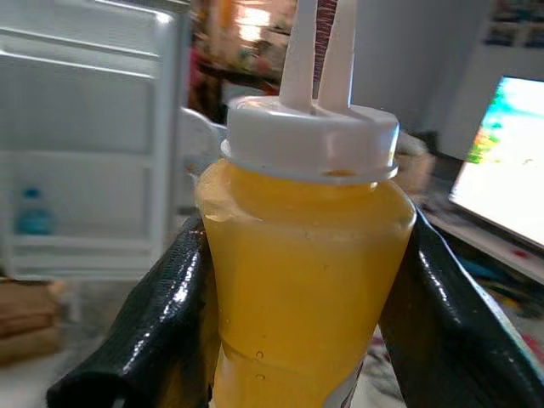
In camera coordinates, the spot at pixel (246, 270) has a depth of 6.6 centimeters.
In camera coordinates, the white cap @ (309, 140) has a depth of 6.1 centimeters.
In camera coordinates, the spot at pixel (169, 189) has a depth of 88.5 centimeters.
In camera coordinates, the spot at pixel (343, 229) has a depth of 6.1 centimeters.
